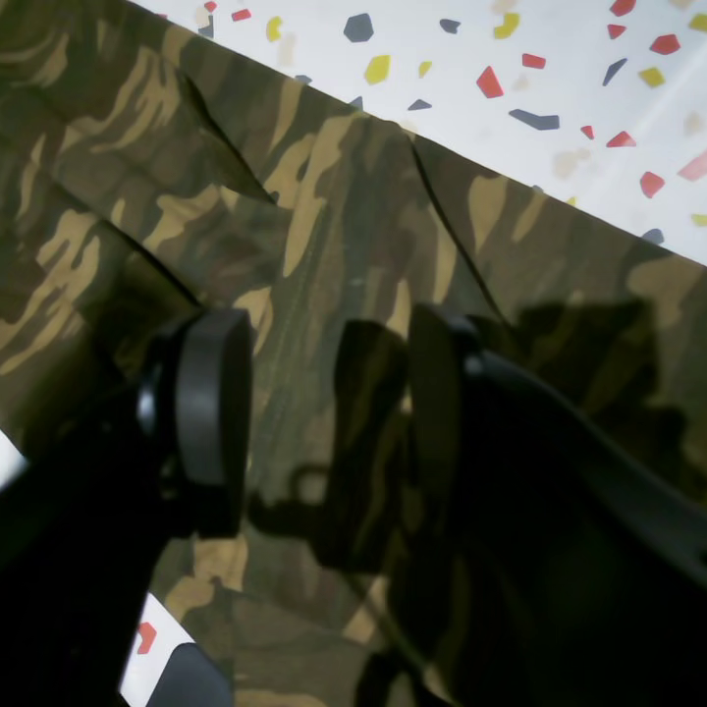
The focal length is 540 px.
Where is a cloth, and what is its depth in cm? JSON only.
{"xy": [62, 173], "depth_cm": 27.3}
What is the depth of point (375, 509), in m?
0.208
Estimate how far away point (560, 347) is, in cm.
20.6
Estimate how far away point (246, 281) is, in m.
0.239
